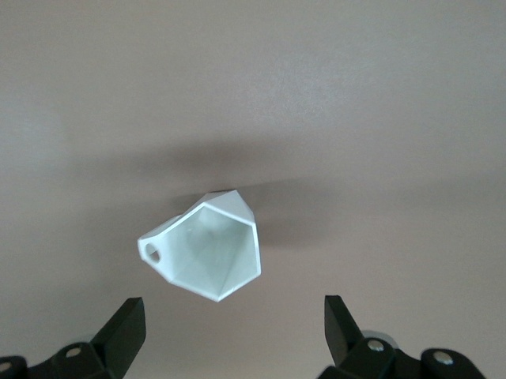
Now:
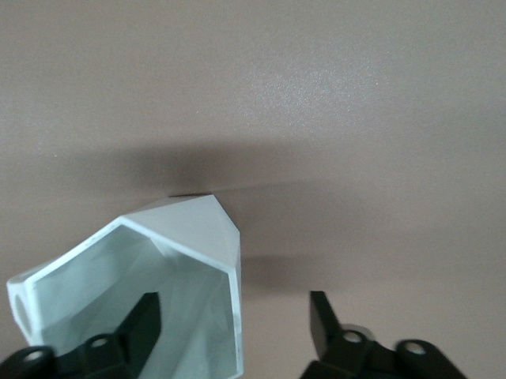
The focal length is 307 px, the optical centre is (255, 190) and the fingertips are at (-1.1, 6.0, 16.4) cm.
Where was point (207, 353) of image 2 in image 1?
[242, 267]
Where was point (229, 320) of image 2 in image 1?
[253, 249]
